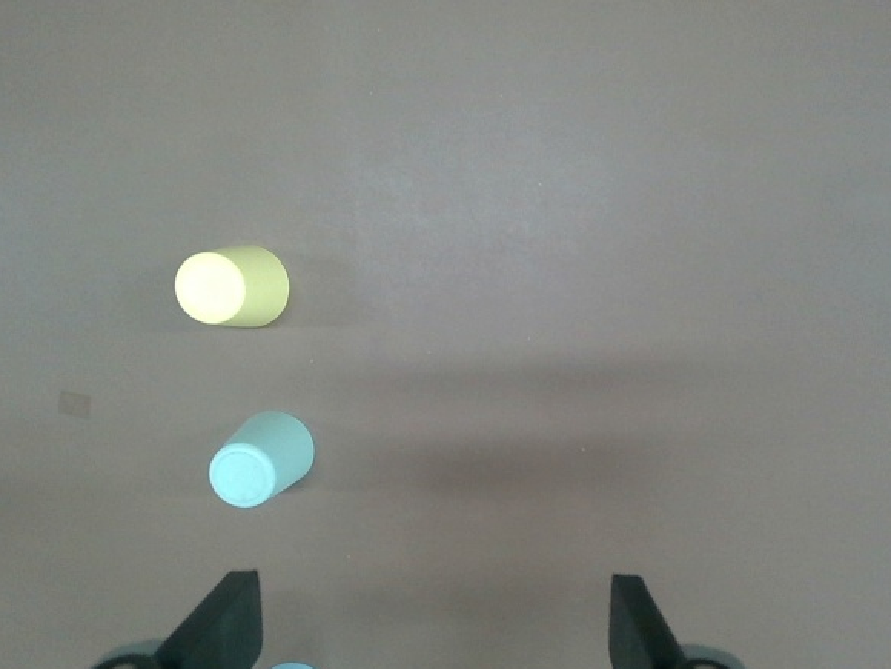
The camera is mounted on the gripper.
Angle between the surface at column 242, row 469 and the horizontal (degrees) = 2°
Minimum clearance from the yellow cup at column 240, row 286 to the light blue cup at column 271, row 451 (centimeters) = 8 cm
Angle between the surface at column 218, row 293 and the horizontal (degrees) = 3°
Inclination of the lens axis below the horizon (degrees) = 83°
